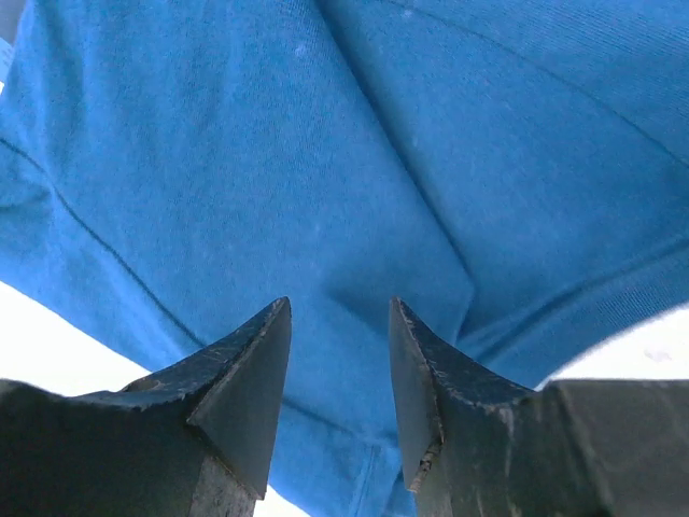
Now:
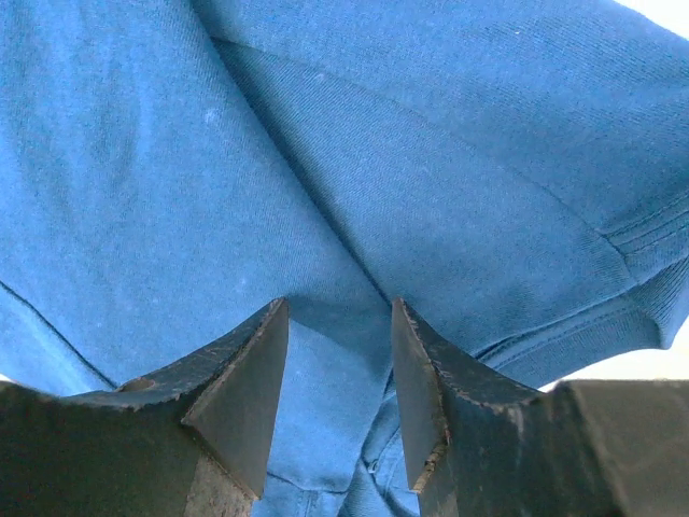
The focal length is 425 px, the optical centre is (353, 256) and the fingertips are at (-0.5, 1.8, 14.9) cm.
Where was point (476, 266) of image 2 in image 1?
[555, 206]
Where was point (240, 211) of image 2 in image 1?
[320, 152]
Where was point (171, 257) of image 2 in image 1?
[249, 202]
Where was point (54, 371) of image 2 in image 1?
[130, 320]
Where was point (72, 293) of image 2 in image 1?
[153, 239]
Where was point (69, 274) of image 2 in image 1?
[151, 219]
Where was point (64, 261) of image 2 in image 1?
[147, 205]
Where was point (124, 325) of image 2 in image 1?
[200, 272]
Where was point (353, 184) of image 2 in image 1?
[432, 124]
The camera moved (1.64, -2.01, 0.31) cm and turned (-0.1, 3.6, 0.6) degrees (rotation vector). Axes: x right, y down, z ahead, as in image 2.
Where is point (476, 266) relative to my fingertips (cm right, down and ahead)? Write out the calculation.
In image 1: (555, 206)
Lens distortion: small
Corrected for the turn = (555, 206) rotated by (0.1, -3.6, -0.6) degrees = (523, 205)
Shift in y = 205 − 266 = -61 px
Pixels from centre = 205 − 256 = -51 px
Depth = (focal length × move down − pixels from centre × move ahead) ÷ shift = (425 × (-2.01) − (-51) × 0.31) ÷ (-61) = (-854.25 − (-15.81)) ÷ (-61) = -838.44 ÷ (-61) = 13.7 cm
Right of the camera = (x − centre x) × depth ÷ focal length = (476 − 353) × 13.7 ÷ 425 = 4.0 cm
Down from the camera = (y − centre y) × depth ÷ focal length = (266 − 256) × 13.7 ÷ 425 = 0.3 cm
Offset = (right, down, depth) − fingertips = (4.0, 0.3, 13.7) − (-0.5, 1.8, 14.9) = (4.5, -1.5, -1.2) cm
If I closed now, would that point be between the fingertips? no
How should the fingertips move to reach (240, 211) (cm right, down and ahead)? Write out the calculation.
In image 1: (320, 152)
Lens distortion: small
Corrected for the turn = (320, 152) rotated by (0.1, -3.6, -0.6) degrees = (292, 151)
Shift in y = 151 − 211 = -60 px
Pixels from centre = 151 − 256 = -105 px
Depth = (focal length × move down − pixels from centre × move ahead) ÷ shift = (425 × (-2.01) − (-105) × 0.31) ÷ (-60) = (-854.25 − (-32.55)) ÷ (-60) = -821.7 ÷ (-60) = 13.7 cm
Right of the camera = (x − centre x) × depth ÷ focal length = (240 − 353) × 13.7 ÷ 425 = -3.6 cm
Down from the camera = (y − centre y) × depth ÷ focal length = (211 − 256) × 13.7 ÷ 425 = -1.5 cm
Offset = (right, down, depth) − fingertips = (-3.6, -1.5, 13.7) − (-0.5, 1.8, 14.9) = (-3.1, -3.3, -1.2) cm
If I closed now, would that point be between the fingertips? no
